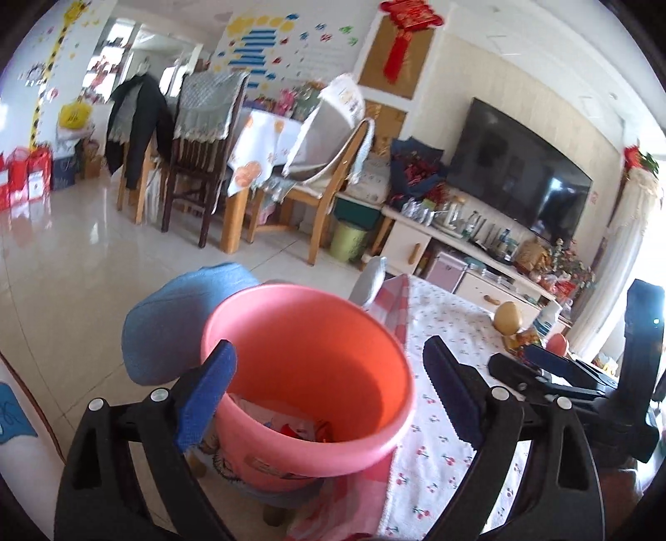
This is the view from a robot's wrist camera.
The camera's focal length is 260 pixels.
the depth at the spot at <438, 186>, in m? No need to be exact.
approx. 1.5 m

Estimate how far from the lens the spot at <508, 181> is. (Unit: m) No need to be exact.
approx. 1.4 m

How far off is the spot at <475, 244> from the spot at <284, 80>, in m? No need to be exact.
approx. 1.9 m

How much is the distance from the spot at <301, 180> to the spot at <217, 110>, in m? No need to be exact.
approx. 0.6 m

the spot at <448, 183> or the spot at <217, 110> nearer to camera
the spot at <217, 110>

